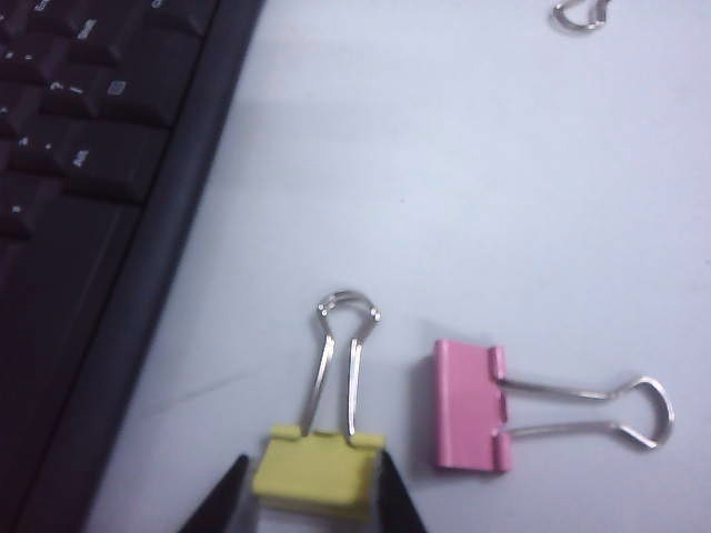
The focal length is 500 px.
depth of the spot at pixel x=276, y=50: 161 mm
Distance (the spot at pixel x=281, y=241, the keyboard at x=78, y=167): 51 mm
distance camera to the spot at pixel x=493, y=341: 113 mm
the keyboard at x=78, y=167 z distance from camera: 123 mm
